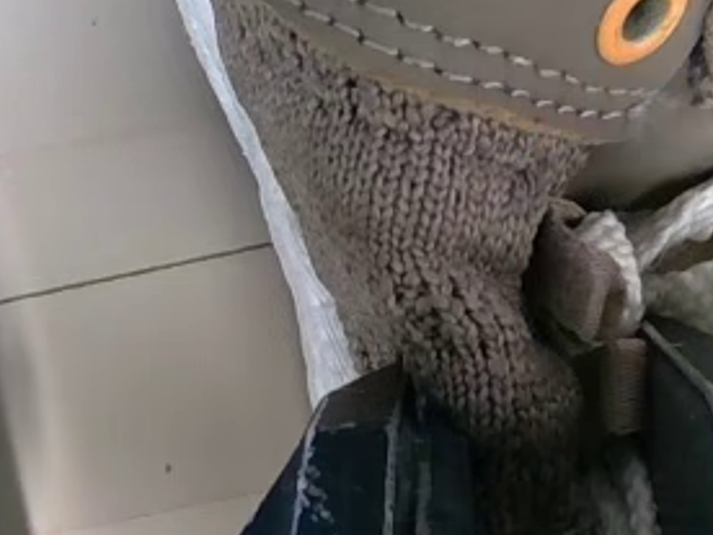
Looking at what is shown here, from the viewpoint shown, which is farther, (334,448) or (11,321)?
(11,321)

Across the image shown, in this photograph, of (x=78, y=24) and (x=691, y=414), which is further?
(x=78, y=24)

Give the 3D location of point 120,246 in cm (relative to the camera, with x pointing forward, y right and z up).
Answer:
(15.7, -3.5, 0.3)

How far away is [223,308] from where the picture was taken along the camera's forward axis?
0.507 feet

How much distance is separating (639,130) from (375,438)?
0.115 feet

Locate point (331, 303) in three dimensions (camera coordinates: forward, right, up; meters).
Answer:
(0.103, -0.002, -0.004)

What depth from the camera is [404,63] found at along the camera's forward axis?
0.073 m

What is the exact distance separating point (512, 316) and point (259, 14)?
31 mm

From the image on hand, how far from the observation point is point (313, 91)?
7.8cm

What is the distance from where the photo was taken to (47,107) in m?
0.164

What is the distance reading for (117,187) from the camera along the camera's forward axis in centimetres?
16.0

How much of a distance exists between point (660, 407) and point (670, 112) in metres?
0.025

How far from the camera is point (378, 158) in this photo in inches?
3.09

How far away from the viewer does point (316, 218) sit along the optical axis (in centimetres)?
9.0

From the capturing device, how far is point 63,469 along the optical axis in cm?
14.7

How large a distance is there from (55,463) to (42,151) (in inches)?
1.90

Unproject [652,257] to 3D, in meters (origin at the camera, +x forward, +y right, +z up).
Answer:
(0.092, 0.027, 0.001)

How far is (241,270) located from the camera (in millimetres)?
156

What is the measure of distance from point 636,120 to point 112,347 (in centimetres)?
9.6

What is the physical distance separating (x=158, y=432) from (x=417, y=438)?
0.264 feet

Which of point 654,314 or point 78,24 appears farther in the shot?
point 78,24
